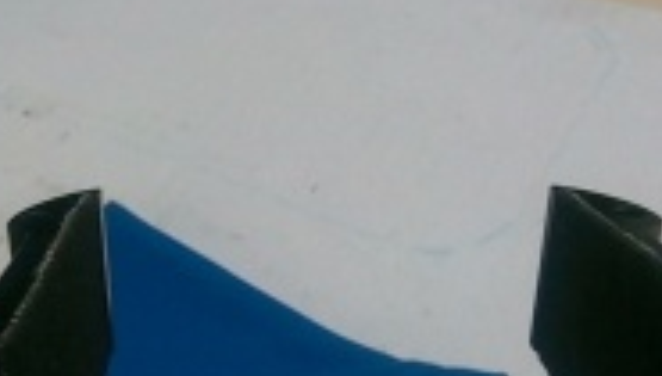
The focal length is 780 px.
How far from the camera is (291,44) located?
15.80 inches

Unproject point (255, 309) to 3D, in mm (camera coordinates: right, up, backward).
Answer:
(-25, -41, -257)

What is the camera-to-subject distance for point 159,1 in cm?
44.5

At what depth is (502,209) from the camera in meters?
0.300

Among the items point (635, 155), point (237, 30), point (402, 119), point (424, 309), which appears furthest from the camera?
point (237, 30)

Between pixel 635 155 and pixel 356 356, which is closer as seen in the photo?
pixel 356 356

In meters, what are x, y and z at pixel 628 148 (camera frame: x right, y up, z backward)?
(0.116, 0.015, -0.324)

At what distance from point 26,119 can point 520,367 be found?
0.253 meters

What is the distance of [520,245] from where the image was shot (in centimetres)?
28.6

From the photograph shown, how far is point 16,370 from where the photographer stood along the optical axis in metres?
0.071

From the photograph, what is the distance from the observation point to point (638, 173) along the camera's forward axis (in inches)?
12.27

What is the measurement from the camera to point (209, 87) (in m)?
0.376

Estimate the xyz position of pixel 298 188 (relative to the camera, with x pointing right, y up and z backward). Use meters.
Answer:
(-0.014, 0.000, -0.316)

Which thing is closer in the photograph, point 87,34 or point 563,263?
point 563,263

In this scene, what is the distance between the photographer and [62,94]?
0.379 m

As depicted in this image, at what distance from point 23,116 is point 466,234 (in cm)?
21.8

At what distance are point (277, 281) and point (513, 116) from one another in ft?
0.434

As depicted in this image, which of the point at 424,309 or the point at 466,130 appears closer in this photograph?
the point at 424,309

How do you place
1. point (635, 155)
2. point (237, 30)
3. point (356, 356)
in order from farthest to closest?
point (237, 30)
point (635, 155)
point (356, 356)

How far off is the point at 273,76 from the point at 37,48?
0.454 ft

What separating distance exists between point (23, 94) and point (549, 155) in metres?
0.250

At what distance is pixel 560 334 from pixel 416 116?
0.822ft

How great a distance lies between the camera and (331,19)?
417 mm
